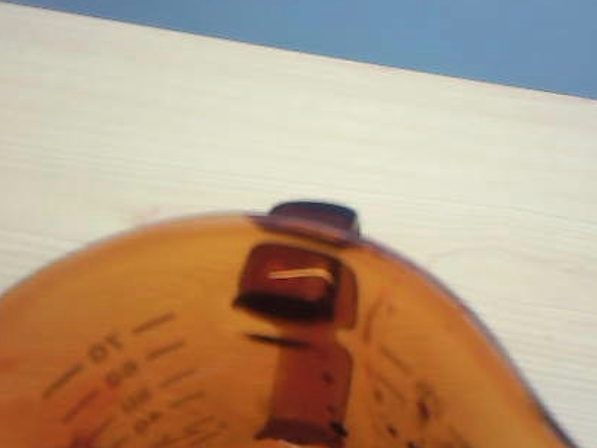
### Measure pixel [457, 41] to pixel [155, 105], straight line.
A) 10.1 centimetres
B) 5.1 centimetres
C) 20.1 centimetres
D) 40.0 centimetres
C

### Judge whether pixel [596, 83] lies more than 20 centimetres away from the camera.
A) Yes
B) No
A

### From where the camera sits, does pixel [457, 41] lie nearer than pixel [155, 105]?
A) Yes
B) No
B

